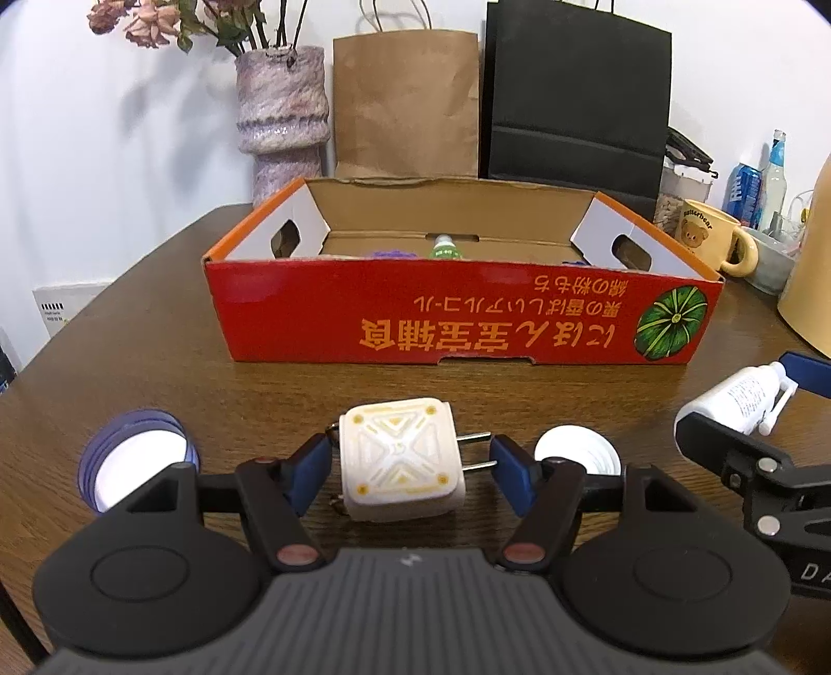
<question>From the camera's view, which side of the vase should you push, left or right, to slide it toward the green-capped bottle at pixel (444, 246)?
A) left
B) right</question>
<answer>A</answer>
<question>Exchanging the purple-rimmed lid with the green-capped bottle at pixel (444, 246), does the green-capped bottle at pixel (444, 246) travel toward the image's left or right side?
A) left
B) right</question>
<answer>A</answer>
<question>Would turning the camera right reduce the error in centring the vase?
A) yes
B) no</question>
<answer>B</answer>
